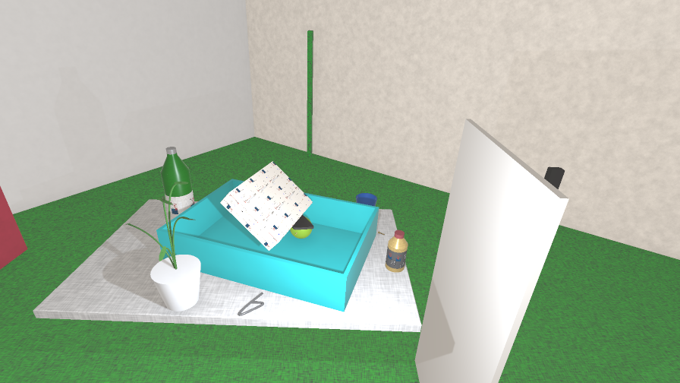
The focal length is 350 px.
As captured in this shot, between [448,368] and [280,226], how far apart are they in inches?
35.50

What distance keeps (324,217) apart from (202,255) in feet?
1.510

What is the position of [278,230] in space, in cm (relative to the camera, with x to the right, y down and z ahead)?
(-18.7, 11.8, 105.6)

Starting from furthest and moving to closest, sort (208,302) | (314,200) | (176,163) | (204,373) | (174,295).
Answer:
(204,373) → (314,200) → (176,163) → (208,302) → (174,295)

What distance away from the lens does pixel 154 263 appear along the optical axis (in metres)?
1.100

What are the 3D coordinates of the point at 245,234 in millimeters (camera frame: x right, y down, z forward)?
(-340, 154, 1259)

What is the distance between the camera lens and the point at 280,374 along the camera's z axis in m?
1.807

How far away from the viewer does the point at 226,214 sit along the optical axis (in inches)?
54.08

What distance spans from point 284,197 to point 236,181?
0.313m

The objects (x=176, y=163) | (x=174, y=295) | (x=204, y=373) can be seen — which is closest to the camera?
(x=174, y=295)

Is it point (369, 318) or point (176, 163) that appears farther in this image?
point (176, 163)

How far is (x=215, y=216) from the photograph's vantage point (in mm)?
1317

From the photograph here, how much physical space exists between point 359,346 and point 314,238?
3.395ft

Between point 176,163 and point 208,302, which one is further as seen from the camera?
point 176,163

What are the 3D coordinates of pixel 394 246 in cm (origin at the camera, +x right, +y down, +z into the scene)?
(16.7, 17.0, 107.7)

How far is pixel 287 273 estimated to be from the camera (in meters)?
0.960

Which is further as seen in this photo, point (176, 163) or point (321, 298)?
point (176, 163)

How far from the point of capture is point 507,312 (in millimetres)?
944

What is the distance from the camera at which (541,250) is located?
806 mm

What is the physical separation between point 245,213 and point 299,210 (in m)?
0.211

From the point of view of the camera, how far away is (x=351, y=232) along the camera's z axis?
1.303m

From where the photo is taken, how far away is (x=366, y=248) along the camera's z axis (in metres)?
1.142

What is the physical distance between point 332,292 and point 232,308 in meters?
0.274
